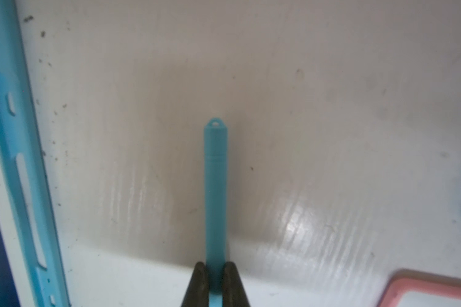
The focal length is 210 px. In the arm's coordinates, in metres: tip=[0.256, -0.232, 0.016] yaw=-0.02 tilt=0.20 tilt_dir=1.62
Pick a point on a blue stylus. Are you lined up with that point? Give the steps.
Blue stylus: pixel (215, 129)
Going straight down, the gripper lands at: (215, 273)
Offset right in the picture ≈ 0.001 m
Offset up in the picture ≈ 0.063 m
Picture right, in the arm's axes = (cos(yaw), sin(yaw)) = (cos(-0.02), sin(-0.02)) = (1.000, -0.020)
Picture up, in the arm's axes = (-sin(yaw), cos(yaw)) = (0.020, 1.000)
Move = offset right * picture right + offset up * picture up = 0.001 * (1.000, -0.020) + 0.063 * (0.020, 1.000) = (0.002, 0.063) m
Target = tip + move = (0.256, -0.232) + (0.002, 0.063) = (0.258, -0.169) m
Distance to move = sqrt(0.002^2 + 0.063^2) = 0.063 m
Lined up (within 0.02 m)? 0.063 >= 0.02, so no
